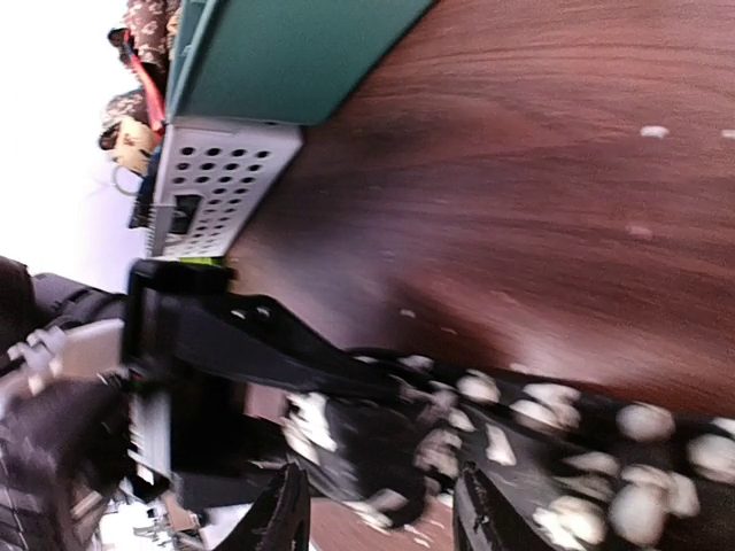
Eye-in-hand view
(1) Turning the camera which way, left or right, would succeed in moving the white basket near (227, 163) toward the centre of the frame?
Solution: left
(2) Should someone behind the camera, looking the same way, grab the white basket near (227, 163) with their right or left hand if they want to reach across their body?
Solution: right
